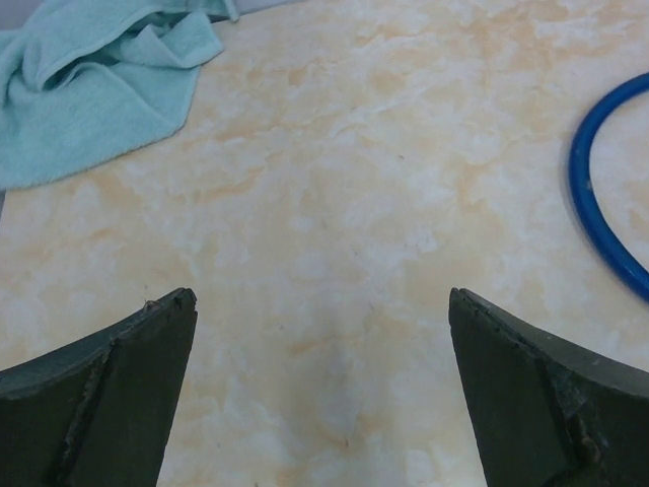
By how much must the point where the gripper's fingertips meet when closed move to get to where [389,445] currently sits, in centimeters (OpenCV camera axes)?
(3.7, 9.1, 9.0)

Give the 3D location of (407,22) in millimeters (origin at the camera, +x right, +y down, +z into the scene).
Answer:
(68, -182, 360)

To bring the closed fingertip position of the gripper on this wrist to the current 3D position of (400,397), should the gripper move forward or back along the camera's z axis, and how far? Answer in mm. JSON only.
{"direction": "forward", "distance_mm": 99}

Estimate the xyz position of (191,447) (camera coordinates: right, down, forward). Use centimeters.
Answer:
(-7.9, 12.1, 25.7)

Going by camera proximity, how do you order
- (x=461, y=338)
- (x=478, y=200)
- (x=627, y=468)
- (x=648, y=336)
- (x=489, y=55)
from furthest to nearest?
1. (x=489, y=55)
2. (x=478, y=200)
3. (x=648, y=336)
4. (x=461, y=338)
5. (x=627, y=468)

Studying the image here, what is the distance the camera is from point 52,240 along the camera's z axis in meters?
0.34

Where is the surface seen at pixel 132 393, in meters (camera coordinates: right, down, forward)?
(-0.045, 0.035, 0.100)

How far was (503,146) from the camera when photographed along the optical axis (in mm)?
299

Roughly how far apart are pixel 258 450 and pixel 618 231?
0.817 feet

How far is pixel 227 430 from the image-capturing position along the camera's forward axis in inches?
10.13

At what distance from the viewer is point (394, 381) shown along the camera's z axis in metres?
0.25

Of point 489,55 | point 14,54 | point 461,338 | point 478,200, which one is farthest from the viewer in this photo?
point 14,54

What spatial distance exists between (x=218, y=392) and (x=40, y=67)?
0.29 metres

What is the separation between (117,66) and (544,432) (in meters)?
0.41

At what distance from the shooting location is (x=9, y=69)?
360 mm

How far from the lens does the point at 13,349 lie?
0.30 m

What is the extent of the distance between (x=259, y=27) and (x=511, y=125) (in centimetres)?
23.6

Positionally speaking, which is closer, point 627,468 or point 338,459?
point 627,468

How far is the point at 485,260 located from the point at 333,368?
4.49 inches

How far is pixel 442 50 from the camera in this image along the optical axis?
0.34 m

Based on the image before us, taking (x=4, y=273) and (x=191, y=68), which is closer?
(x=4, y=273)

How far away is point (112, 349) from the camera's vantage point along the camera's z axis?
92 millimetres

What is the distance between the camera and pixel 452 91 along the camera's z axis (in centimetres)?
32.4

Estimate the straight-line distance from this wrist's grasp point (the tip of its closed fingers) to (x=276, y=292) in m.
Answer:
0.14

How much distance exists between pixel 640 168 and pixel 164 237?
0.32 metres

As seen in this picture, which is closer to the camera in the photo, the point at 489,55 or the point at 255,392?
the point at 255,392

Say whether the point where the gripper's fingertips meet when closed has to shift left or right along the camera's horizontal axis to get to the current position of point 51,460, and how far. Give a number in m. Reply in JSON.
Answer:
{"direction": "left", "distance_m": 0.044}
